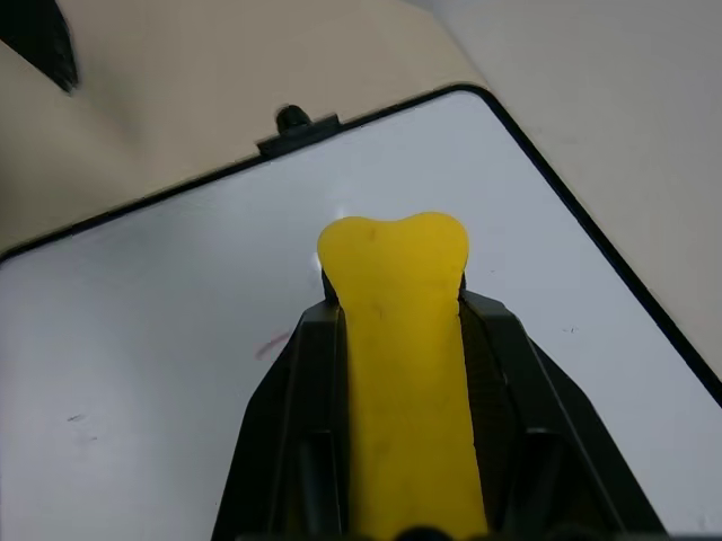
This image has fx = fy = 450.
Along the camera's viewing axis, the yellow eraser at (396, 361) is 89 millimetres out.
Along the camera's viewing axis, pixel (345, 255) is 104 millimetres out.
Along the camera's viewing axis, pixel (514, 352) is 74 millimetres out.
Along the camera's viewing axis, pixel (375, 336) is 91 millimetres out.
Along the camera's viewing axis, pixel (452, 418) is 83 millimetres out.
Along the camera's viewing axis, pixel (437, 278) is 100 millimetres out.
